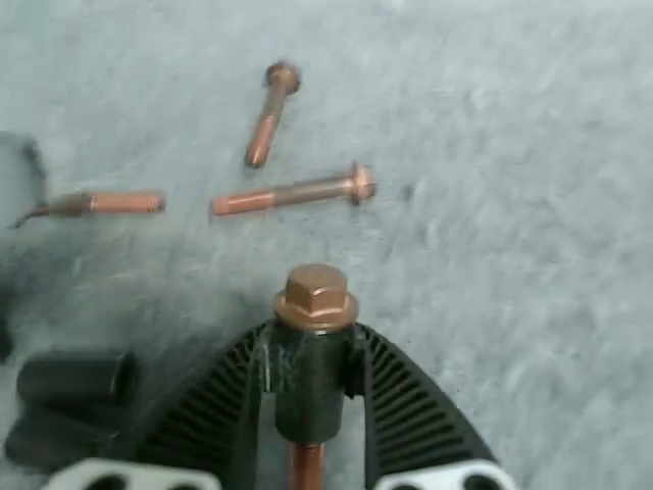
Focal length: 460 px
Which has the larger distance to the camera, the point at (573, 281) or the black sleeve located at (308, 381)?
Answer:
the point at (573, 281)
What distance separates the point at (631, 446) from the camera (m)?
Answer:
around 0.14 m
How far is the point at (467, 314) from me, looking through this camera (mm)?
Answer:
around 174 mm
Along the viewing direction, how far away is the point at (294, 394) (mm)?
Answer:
around 117 mm
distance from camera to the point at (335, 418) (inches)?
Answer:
around 5 in
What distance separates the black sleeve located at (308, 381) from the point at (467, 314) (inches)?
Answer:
around 3 in
